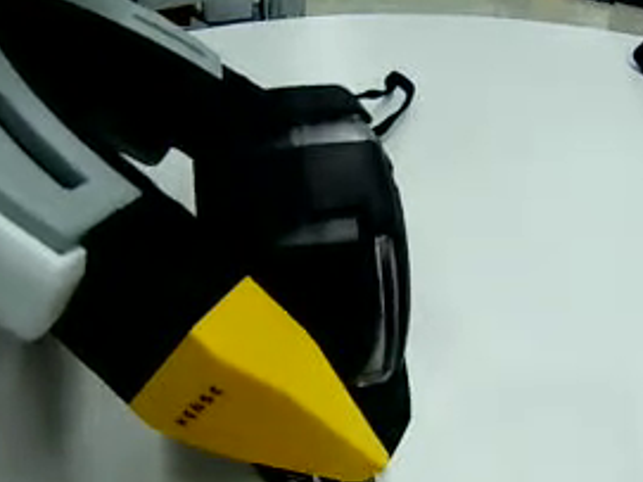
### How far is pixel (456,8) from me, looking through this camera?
About 300.0 centimetres.

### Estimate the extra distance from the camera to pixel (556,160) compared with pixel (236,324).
16.5 centimetres more distance.

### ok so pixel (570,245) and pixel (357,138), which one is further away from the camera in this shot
Pixel (570,245).

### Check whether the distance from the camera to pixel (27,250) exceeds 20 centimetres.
no

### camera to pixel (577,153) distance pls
It's 25.7 centimetres away.

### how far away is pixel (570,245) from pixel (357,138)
It's about 14.1 centimetres.

